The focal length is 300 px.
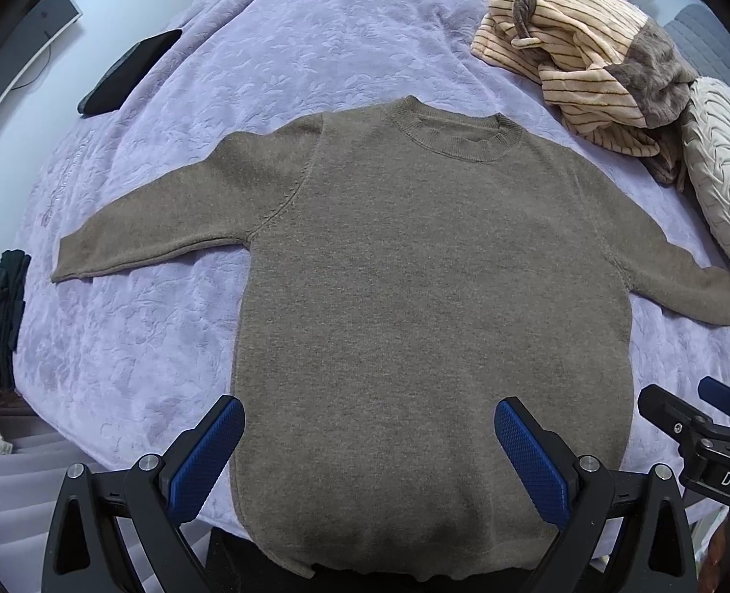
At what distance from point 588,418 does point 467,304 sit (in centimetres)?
17.5

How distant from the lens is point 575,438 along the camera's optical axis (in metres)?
0.215

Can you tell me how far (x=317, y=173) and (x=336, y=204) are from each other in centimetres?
4.8

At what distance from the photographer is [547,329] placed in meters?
0.251

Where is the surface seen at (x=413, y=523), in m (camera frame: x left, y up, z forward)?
(-0.041, -0.193, 0.201)

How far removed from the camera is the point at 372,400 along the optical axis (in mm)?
238

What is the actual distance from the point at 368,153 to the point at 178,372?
309mm

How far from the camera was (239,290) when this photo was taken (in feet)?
0.924

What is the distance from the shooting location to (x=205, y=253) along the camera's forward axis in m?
0.295

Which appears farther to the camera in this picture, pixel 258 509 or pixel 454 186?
pixel 454 186

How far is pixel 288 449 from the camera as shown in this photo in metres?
0.224

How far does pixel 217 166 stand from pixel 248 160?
4.5cm

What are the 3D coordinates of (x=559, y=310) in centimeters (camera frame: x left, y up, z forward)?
(-19.4, -1.1, 25.7)

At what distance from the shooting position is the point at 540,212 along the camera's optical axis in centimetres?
29.2

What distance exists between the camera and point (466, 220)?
290 millimetres

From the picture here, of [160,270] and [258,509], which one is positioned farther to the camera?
[160,270]

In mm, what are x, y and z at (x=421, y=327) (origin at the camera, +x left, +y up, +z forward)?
(-49, -27, 259)

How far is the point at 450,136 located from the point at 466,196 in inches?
3.66

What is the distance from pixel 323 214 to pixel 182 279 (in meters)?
0.169

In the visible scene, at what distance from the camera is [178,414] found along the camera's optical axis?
24.4 centimetres
